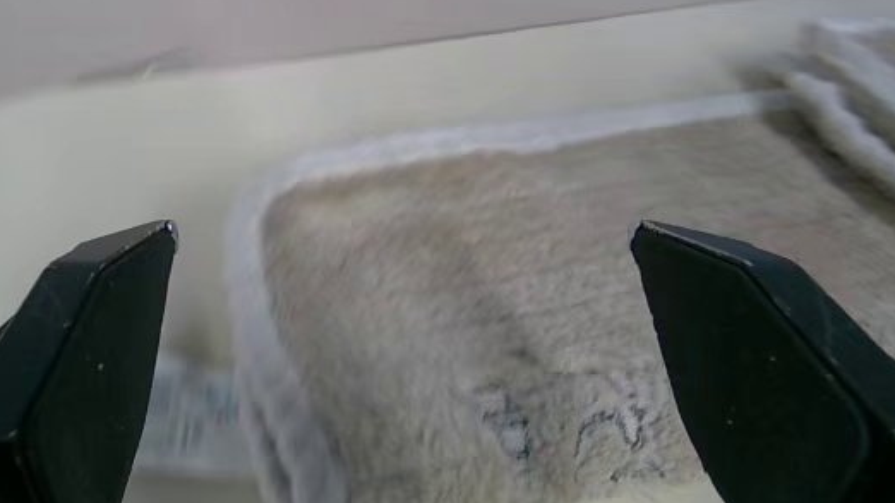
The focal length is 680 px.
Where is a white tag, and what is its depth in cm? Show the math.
Position in the image: (189, 414)
Opposite edges: (191, 474), (202, 366)
Size in the image = √((202 - 191)² + (474 - 366)²) = 109 px
Physical size ≈ 2.2 cm
Depth = focal length · physical size / size in the image = 680 · 2.2 / 109 = 13.7 cm
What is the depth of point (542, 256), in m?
0.172
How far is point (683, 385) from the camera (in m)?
0.091
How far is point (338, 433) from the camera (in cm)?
13.3
